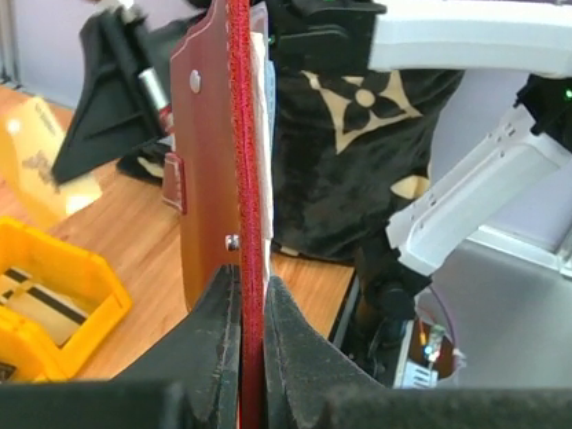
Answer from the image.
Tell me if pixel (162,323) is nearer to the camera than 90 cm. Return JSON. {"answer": true}
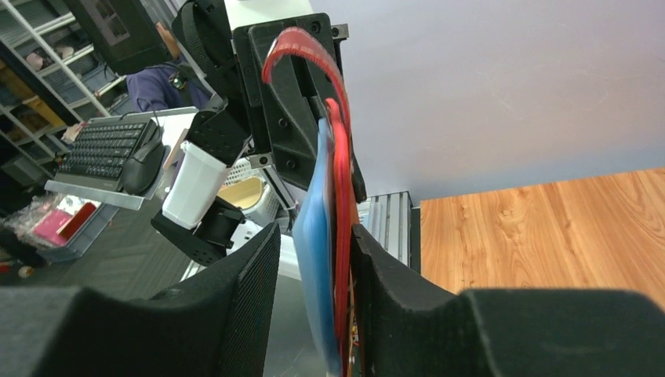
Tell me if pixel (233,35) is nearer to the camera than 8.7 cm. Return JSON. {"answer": false}
